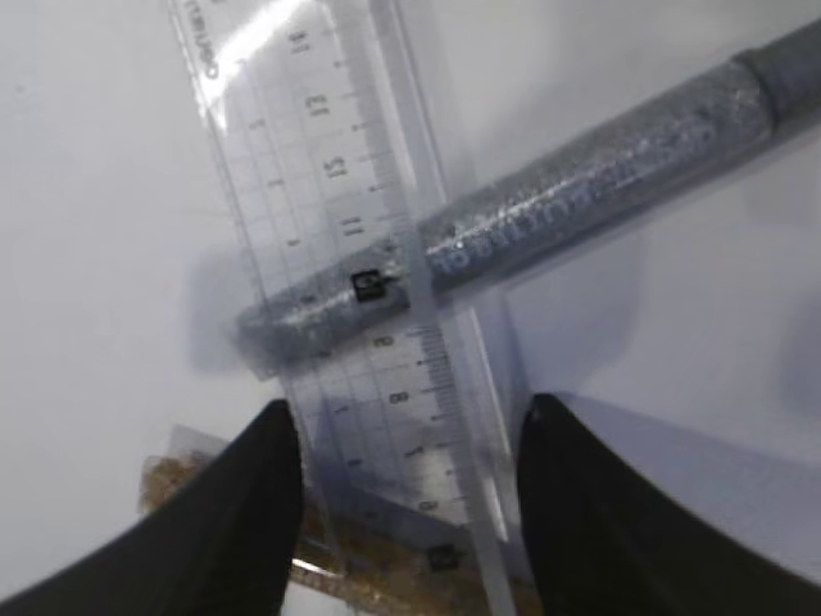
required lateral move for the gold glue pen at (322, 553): Left.
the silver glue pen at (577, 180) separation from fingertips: 54 millimeters.
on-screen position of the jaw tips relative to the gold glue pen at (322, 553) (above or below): Above.
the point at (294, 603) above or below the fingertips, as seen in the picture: Below.
